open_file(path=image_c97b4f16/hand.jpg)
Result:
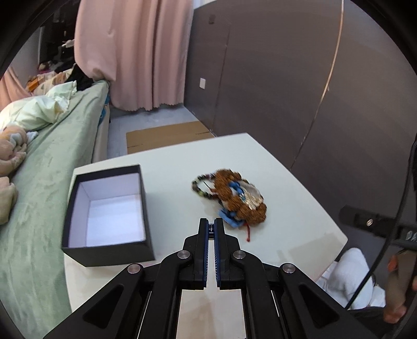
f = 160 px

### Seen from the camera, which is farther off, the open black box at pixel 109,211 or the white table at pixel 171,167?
white table

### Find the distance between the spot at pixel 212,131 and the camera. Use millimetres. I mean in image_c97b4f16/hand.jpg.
1282

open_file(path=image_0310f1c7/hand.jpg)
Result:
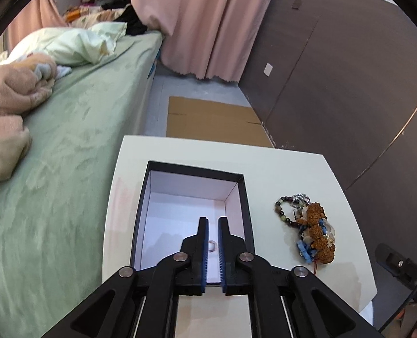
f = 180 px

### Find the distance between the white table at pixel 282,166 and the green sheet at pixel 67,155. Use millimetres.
376

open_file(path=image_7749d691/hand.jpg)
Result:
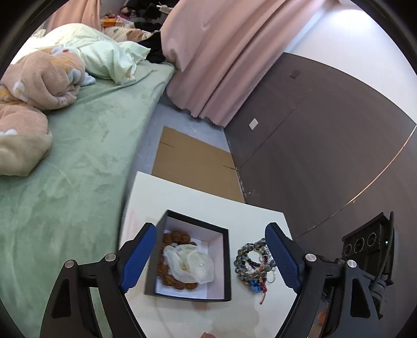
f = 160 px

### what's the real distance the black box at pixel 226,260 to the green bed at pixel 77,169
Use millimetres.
296

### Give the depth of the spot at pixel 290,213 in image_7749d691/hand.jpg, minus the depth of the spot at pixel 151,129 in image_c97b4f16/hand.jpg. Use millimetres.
-447

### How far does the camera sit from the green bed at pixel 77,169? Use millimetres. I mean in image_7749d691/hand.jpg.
216

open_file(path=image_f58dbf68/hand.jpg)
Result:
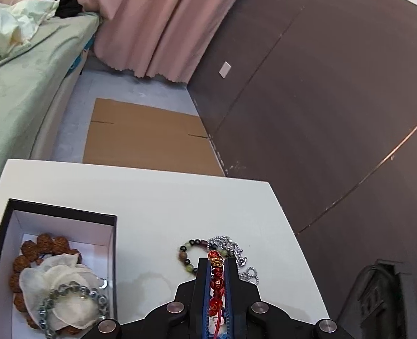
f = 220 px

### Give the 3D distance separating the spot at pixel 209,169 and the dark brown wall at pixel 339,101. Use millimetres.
697

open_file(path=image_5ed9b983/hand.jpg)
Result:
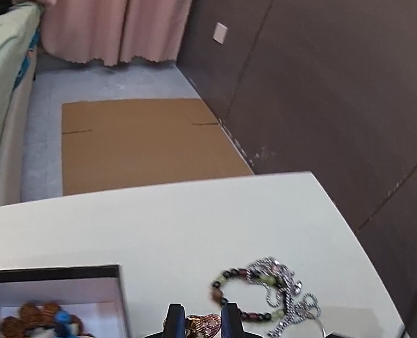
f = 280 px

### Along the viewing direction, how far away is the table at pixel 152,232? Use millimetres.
254

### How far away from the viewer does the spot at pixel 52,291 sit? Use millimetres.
157

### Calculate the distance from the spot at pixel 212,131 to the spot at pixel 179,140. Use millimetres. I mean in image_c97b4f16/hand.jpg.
295

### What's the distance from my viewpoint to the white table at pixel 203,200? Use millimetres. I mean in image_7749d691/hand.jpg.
345

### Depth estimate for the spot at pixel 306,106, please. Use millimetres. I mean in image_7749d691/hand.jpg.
852

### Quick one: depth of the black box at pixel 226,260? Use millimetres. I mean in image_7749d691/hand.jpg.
216

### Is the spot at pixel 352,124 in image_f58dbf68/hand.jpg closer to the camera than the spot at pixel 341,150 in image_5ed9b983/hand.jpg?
Yes.

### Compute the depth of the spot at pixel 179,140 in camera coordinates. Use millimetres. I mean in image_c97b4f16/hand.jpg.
1169

